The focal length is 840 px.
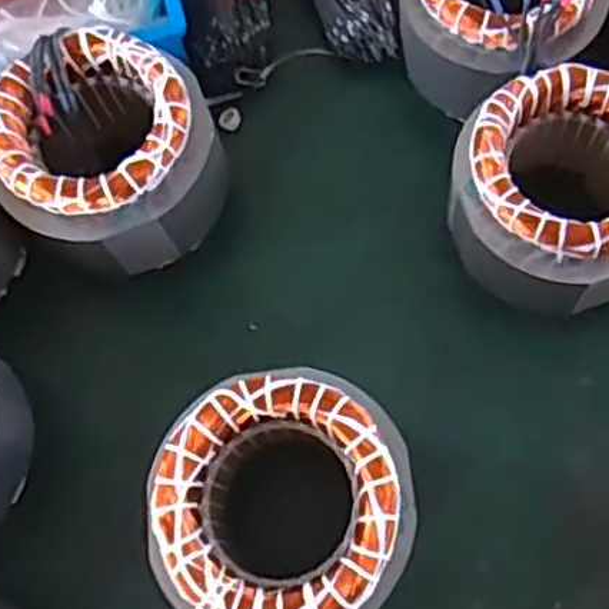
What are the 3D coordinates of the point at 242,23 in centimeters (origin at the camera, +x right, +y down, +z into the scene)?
(-5.1, -23.4, 68.1)

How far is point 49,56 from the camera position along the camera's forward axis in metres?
0.559

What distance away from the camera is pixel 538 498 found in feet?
1.883

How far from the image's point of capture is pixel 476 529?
57.5 cm

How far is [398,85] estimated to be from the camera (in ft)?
2.258

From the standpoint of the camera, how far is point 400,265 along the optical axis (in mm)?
629

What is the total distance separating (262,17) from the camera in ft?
2.252

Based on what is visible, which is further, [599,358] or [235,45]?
[235,45]

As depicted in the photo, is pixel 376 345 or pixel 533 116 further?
pixel 376 345

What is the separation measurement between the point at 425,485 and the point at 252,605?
0.174 metres

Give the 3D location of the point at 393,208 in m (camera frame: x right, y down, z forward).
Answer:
(0.071, -0.076, 0.649)

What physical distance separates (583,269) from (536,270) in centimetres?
3.0

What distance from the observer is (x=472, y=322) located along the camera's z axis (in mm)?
610

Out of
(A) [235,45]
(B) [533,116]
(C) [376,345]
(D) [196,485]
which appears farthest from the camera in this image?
(A) [235,45]

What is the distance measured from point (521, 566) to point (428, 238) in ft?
0.784

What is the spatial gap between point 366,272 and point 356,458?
0.631 ft

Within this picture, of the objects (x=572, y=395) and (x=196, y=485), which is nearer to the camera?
(x=196, y=485)

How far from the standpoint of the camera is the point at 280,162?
66.2 centimetres

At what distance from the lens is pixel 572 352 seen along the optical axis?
600 mm

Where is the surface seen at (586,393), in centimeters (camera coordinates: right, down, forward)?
(20.1, 6.2, 59.0)

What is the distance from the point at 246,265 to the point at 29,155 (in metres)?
0.179

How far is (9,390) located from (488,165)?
1.108 feet

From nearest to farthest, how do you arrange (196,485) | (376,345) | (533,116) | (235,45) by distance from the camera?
(196,485), (533,116), (376,345), (235,45)
